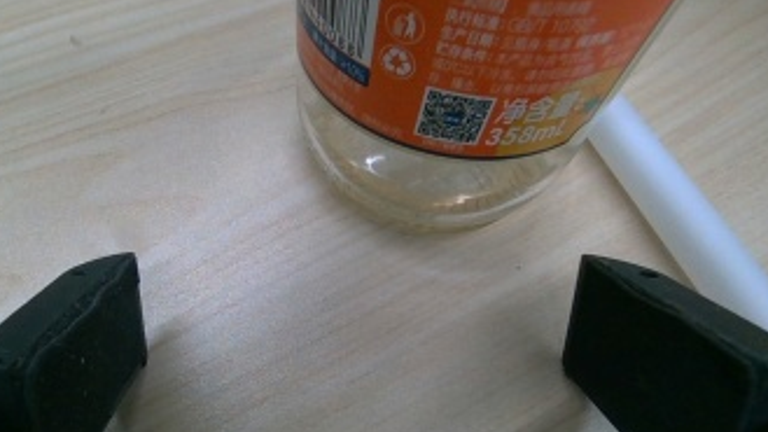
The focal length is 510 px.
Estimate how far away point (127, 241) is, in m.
0.11
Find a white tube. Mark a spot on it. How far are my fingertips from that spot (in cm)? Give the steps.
Where the fingertips would meet: pixel (356, 290), depth: about 11.4 cm
White tube: pixel (722, 272), depth: about 10.3 cm
Ahead = object depth - fingertip depth = 10.3 - 11.4 = -1.1 cm
Right of the fingertips: about 7.4 cm
Down from the fingertips: about -0.4 cm
Straight-line distance = sqrt(ahead^2 + right^2 + down^2) = sqrt((-1.1)^2 + 7.4^2 + (-0.4)^2) = 7.5 cm
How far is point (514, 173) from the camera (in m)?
0.09
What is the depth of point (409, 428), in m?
0.10
